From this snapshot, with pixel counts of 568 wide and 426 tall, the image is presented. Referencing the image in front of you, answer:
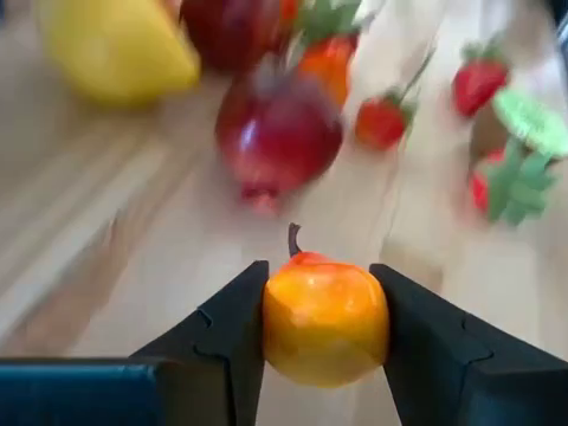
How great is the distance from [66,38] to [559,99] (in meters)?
0.383

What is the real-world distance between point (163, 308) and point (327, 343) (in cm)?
6.5

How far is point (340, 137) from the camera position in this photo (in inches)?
6.24

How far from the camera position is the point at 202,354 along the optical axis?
5.8cm

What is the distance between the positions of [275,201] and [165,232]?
0.148ft

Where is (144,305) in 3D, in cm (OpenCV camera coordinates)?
(-4.5, 3.0, 12.2)

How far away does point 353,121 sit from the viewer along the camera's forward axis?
0.694 feet

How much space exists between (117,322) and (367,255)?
10.2cm

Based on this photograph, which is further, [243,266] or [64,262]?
[243,266]

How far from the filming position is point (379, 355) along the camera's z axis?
0.273ft

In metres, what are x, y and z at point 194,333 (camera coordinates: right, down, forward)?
(-0.015, 0.020, 0.065)

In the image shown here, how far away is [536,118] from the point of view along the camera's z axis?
216 mm

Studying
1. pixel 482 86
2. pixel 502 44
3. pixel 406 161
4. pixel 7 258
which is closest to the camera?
pixel 7 258

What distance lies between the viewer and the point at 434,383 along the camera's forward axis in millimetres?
66

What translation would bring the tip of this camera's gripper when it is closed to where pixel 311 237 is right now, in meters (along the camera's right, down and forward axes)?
(0.002, -0.010, 0.051)

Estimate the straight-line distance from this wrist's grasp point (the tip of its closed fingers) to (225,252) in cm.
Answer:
4.5

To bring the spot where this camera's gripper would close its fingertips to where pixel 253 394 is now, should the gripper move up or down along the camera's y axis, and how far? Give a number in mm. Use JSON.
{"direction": "down", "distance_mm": 19}

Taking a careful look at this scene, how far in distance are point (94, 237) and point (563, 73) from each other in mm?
451

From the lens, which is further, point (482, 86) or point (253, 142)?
point (482, 86)

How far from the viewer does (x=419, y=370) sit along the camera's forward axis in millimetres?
71

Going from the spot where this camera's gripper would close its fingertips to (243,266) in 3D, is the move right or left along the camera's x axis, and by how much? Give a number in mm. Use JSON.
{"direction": "left", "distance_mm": 25}

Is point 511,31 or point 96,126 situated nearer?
point 96,126

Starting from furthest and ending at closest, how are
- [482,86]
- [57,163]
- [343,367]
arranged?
[482,86]
[57,163]
[343,367]

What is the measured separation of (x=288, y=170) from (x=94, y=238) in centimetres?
7.1

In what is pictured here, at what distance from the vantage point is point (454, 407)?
6.0cm

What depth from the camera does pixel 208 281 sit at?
134 mm

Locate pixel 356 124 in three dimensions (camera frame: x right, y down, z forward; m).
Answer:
(0.039, -0.047, 0.205)
